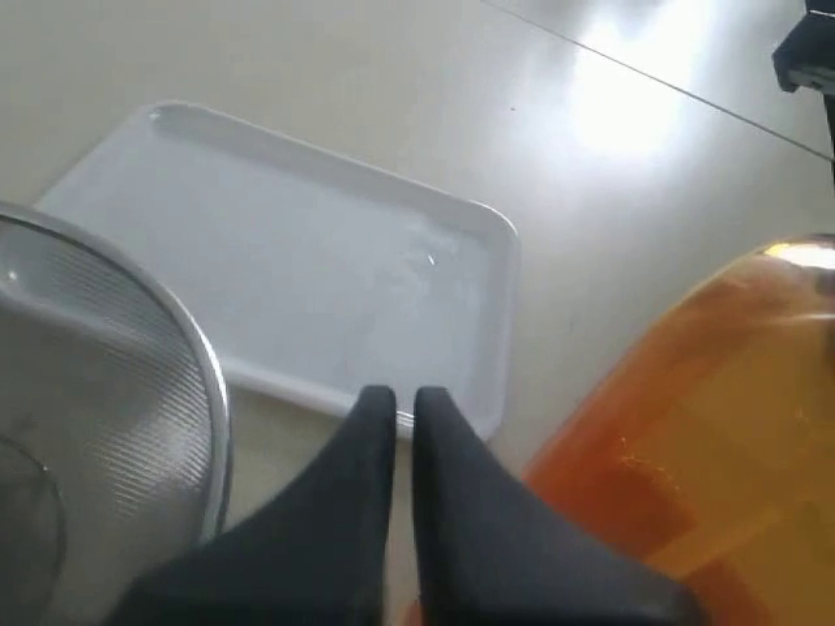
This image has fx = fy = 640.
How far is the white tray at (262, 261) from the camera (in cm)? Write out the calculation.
Actual size ≈ 26.8 cm
Opposite edges: (52, 187), (509, 346)
Apparent size = √((509 − 52)² + (346 − 187)²) = 484 px
Depth = focal length × actual size / apparent size = 640 × 26.8 / 484 = 35.4 cm
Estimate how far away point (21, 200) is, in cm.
34.8
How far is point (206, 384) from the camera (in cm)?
20.5
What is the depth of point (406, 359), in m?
0.33
